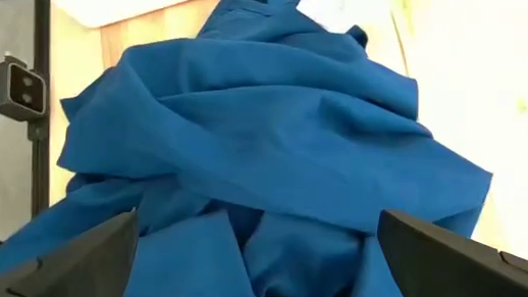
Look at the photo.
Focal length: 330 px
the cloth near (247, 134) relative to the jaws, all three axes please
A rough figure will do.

left 0 inches, up 0 inches, forward 4 inches

